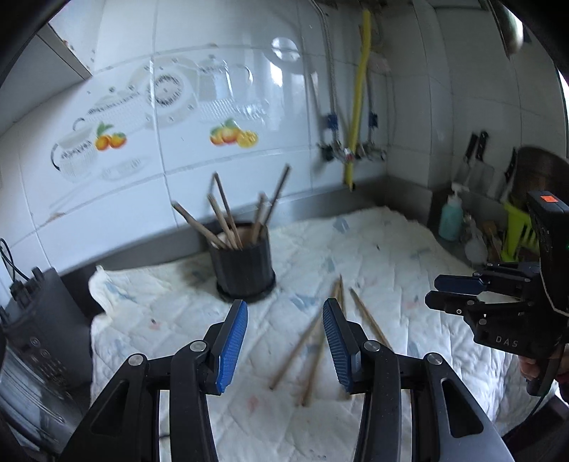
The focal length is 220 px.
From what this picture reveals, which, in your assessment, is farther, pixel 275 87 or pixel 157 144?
pixel 275 87

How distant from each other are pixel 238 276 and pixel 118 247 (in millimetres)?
263

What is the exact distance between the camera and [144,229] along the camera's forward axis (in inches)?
14.57

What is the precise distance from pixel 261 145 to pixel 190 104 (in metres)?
0.18

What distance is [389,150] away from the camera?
622 millimetres

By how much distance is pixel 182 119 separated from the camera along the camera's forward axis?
0.32 metres

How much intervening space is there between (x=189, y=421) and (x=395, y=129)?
2.553 feet

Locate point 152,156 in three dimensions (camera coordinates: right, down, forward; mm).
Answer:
(-244, -167, 323)

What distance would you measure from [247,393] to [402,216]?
0.59 m

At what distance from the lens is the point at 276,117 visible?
1.358ft

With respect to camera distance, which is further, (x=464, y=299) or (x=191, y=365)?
(x=464, y=299)

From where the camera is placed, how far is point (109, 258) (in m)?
0.32

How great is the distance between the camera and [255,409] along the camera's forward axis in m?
0.20

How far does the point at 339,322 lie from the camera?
0.313ft

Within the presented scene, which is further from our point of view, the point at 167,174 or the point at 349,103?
the point at 349,103

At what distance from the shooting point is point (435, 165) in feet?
1.75

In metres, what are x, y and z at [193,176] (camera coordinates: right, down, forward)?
(-0.177, -0.136, 0.384)
